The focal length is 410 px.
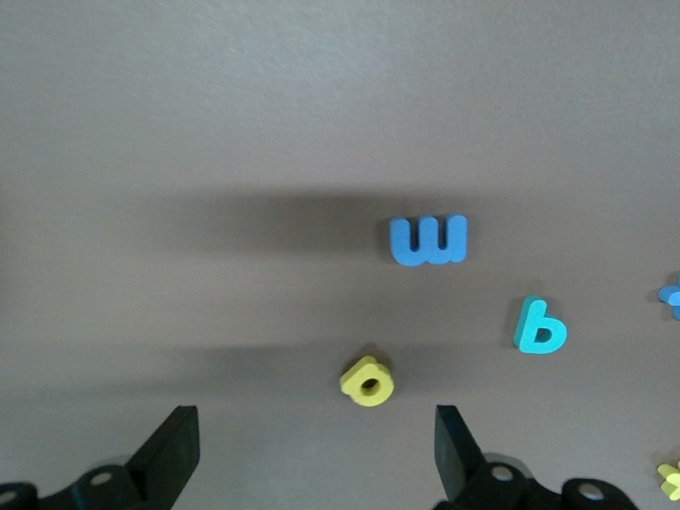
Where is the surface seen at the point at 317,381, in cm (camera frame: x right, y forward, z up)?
(-1.4, 22.8, -6.8)

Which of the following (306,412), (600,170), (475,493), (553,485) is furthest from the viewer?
(553,485)

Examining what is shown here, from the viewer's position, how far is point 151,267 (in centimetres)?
20.2

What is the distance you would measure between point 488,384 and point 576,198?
11.2cm

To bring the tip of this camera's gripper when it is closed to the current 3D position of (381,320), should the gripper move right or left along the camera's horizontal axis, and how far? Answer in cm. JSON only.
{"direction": "right", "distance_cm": 3.1}

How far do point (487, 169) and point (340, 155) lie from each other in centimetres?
7.1

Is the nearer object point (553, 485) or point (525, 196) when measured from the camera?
point (525, 196)

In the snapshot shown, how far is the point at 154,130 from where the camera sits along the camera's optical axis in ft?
0.599

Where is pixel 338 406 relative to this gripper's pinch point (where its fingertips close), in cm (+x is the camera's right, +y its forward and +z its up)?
(0.8, 7.0, -2.1)

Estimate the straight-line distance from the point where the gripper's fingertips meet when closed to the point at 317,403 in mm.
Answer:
71

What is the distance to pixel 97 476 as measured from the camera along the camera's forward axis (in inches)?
4.06

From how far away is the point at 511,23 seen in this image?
178 millimetres

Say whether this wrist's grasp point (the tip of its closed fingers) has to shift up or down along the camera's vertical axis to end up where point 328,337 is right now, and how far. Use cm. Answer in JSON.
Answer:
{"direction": "up", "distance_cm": 2.1}

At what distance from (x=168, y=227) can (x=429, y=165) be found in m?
0.128

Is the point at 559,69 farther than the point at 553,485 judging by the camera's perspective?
No

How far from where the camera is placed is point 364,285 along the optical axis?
0.694ft

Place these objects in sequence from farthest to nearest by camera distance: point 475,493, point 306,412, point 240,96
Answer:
1. point 306,412
2. point 240,96
3. point 475,493

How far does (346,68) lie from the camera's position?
179 mm

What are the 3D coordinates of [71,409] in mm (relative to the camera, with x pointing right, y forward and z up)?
(-150, 225, -83)

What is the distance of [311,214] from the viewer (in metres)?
0.198

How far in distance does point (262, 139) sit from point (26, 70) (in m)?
0.101

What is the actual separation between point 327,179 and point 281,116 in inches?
1.37

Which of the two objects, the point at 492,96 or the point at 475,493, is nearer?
the point at 475,493

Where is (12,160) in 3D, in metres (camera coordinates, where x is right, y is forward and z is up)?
(-0.148, 0.183, 0.044)

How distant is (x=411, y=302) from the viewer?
0.216 metres

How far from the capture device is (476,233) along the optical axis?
20.6 centimetres

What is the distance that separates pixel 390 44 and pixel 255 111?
6.6 centimetres
